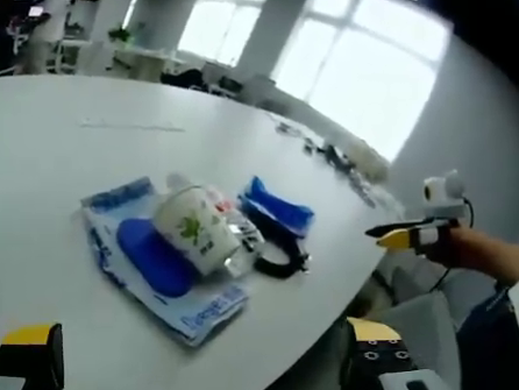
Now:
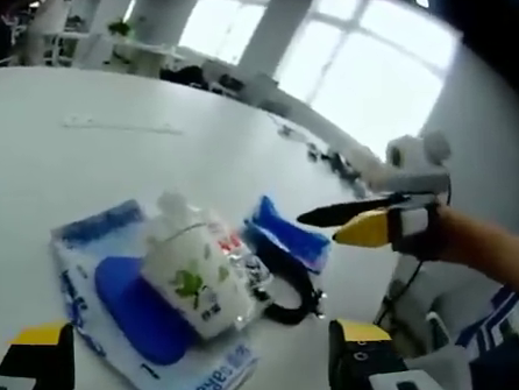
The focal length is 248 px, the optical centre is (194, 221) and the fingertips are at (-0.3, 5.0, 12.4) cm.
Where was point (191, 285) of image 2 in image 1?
[191, 227]
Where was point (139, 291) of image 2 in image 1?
[152, 242]
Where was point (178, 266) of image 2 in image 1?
[181, 214]
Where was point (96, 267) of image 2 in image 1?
[117, 225]
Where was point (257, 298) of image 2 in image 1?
[247, 249]
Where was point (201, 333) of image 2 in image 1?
[201, 270]
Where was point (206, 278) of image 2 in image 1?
[202, 222]
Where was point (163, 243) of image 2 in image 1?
[169, 200]
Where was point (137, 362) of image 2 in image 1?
[150, 293]
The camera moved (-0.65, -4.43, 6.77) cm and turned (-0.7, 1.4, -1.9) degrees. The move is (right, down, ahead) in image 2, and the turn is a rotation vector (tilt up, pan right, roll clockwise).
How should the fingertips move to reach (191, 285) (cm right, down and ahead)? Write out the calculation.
Same point in image 1: (191, 227)
Lens distortion: small
Without the rotation = (191, 227) rotated by (0.7, -1.4, 1.9) degrees = (185, 224)
Disparity in y = 224 - 285 = -61 px
Pixels from centre = 224 - 221 = 3 px
Depth = (focal length × move down - pixels from centre × move ahead) / disparity = (248 × (-4.43) - 3 × 6.77) / (-61) = (-1098.64 - 20.31) / (-61) = -1118.95 / (-61) = 18.3 cm
Right of the camera ≈ -0.2 cm
Down from the camera ≈ 4.9 cm
From the fingertips = (right, down, depth) - fingertips = (-0.2, 4.9, 18.3) - (-0.3, 5.0, 12.4) = (0.1, -0.1, 5.9) cm
If I closed now, would that point be between the fingertips? no
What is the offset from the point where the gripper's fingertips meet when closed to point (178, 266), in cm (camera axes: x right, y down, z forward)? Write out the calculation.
Same point in image 1: (181, 214)
Lens distortion: small
Without the rotation = (181, 214) rotated by (0.7, -1.4, 1.9) degrees = (175, 210)
Disparity in y = 210 - 266 = -56 px
Pixels from centre = 210 - 221 = -11 px
Depth = (focal length × move down - pixels from centre × move ahead) / disparity = (248 × (-4.43) - (-11) × 6.77) / (-56) = (-1098.64 - (-74.47)) / (-56) = -1024.17 / (-56) = 18.3 cm
Right of the camera = (x - centre x) × depth / focal length = (178 - 194) × 18.3 / 248 = -1.2 cm
Down from the camera = (y - centre y) × depth / focal length = (266 - 221) × 18.3 / 248 = 3.3 cm
From the fingertips = (right, down, depth) - fingertips = (-1.2, 3.3, 18.3) - (-0.3, 5.0, 12.4) = (-0.9, -1.7, 5.9) cm
If I closed now, would that point be between the fingertips? no
